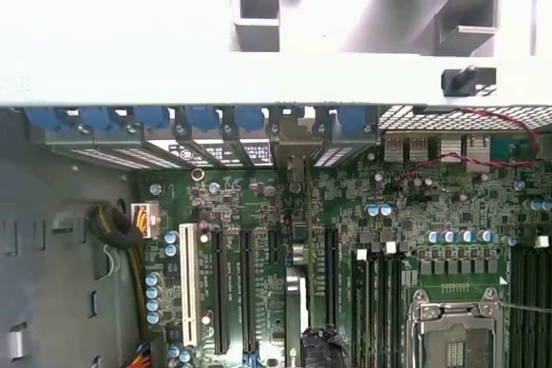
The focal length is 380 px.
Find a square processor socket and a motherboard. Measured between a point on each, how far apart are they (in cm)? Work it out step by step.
Square processor socket: pixel (454, 337), depth ≈ 28.5 cm
Motherboard: pixel (262, 255), depth ≈ 27.5 cm
Difference in the image plane ≈ 15.9 cm
Depth difference = 28.5 - 27.5 = 1.0 cm
Distance = sqrt(difference in the image plane^2 + depth difference^2) = sqrt(15.9^2 + 1.0^2) = 15.9 cm
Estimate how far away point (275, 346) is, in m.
0.278
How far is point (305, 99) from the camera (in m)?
0.123
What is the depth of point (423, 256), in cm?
28.2
